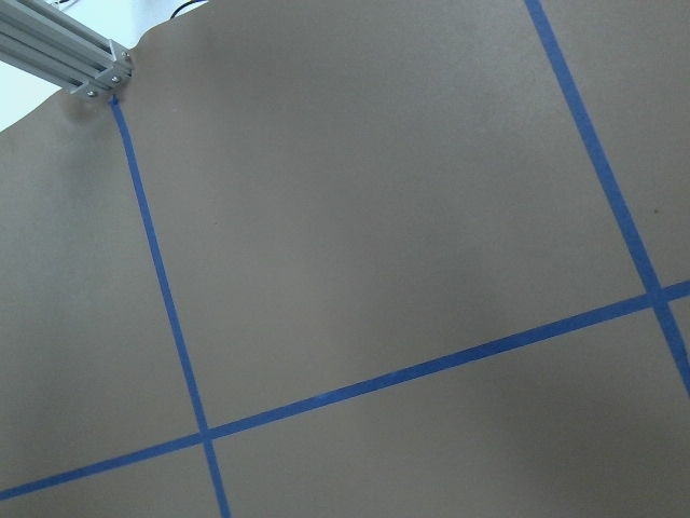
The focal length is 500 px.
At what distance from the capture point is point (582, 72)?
0.375 m

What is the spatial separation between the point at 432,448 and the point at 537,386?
95mm

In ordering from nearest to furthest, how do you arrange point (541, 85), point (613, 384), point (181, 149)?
1. point (613, 384)
2. point (541, 85)
3. point (181, 149)

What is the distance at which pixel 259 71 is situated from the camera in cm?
46.9

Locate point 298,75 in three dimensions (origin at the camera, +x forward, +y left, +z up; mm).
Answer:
(455, 43, 167)

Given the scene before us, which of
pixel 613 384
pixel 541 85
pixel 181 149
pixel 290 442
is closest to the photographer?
pixel 613 384

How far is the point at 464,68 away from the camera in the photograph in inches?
15.94

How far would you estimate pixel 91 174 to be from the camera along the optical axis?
53.2 centimetres

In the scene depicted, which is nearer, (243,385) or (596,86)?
(596,86)

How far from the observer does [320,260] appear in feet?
1.435

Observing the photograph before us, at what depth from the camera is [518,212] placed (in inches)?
15.14

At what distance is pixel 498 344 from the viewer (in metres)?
0.383

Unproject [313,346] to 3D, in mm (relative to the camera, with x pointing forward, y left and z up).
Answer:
(435, 28, -78)

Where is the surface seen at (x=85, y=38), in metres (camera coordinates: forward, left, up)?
(0.471, 0.247, 0.208)

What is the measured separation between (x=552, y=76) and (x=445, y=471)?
0.318 meters

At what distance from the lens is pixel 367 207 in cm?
42.6

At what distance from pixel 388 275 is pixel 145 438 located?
29.4 cm

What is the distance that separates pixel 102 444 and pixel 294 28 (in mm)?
451

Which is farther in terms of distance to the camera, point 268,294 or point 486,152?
point 268,294

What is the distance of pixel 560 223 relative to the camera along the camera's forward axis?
374mm

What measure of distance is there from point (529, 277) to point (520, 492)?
16.1cm

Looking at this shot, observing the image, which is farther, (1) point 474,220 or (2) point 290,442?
(2) point 290,442

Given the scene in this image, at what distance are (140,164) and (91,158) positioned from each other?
68 mm
